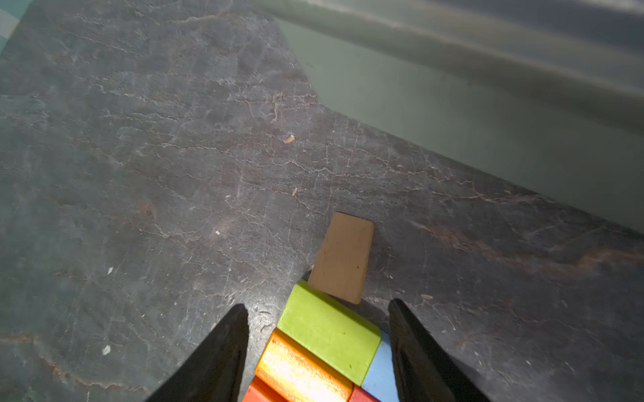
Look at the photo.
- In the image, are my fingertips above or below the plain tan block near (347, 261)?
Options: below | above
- below
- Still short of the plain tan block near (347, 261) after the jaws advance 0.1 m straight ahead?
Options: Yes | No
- No
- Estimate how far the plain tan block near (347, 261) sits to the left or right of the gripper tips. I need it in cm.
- right 1.9 cm
